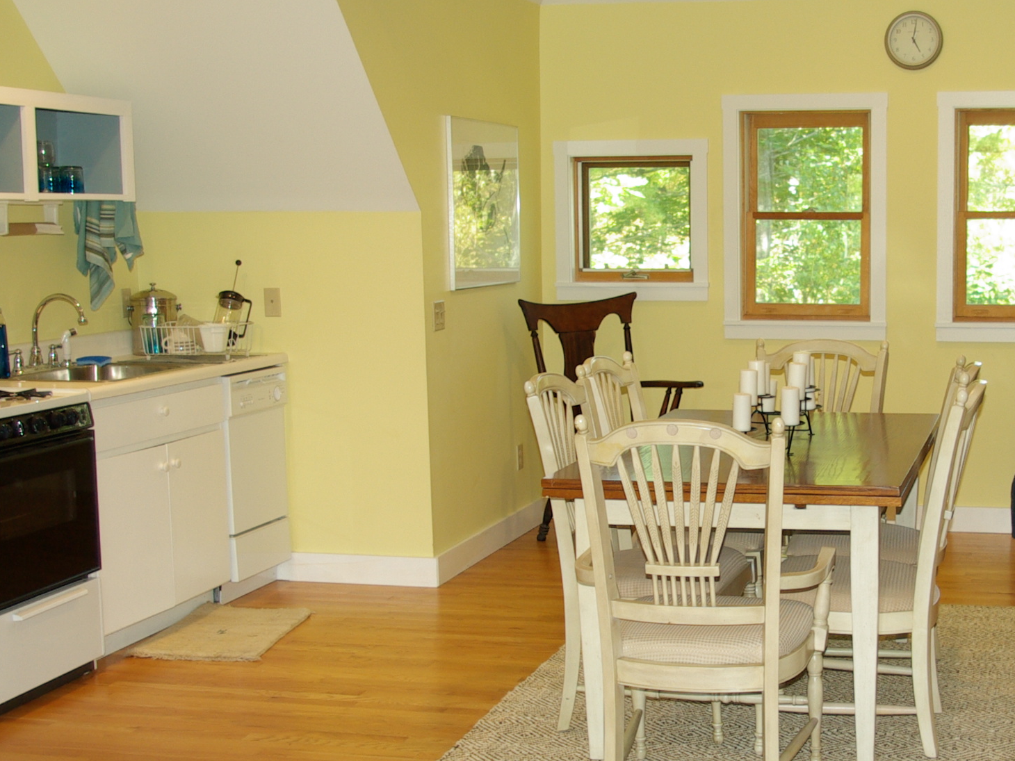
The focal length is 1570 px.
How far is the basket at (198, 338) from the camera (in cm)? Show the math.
Edges: (133, 337), (245, 337)
True span: about 44.6 cm
Apparent span = 245 - 133 = 112 px
Depth = focal length * true span / apparent span = 1570 * 44.6 / 112 = 625.2 cm
